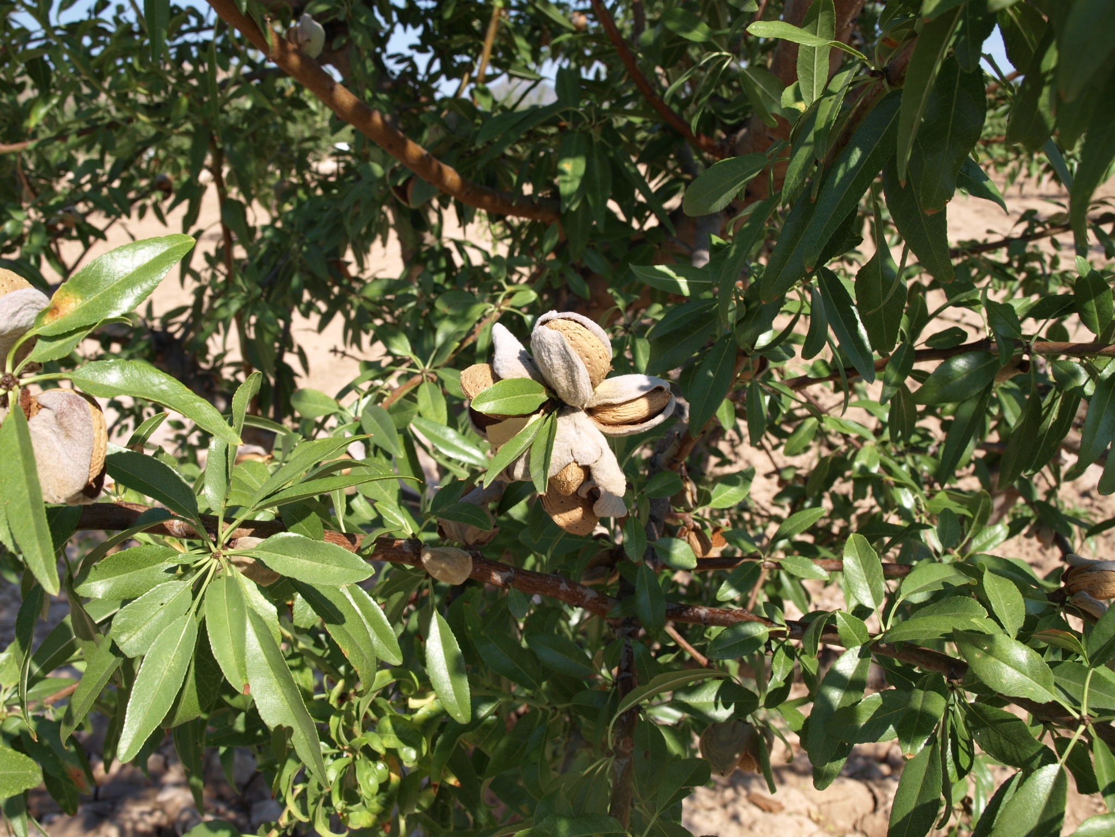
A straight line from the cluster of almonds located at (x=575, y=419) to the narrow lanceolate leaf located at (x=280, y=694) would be 5.8 in long.
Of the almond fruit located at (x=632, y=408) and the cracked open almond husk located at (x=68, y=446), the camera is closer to the cracked open almond husk.
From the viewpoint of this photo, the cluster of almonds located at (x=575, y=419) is 14.9 in away.
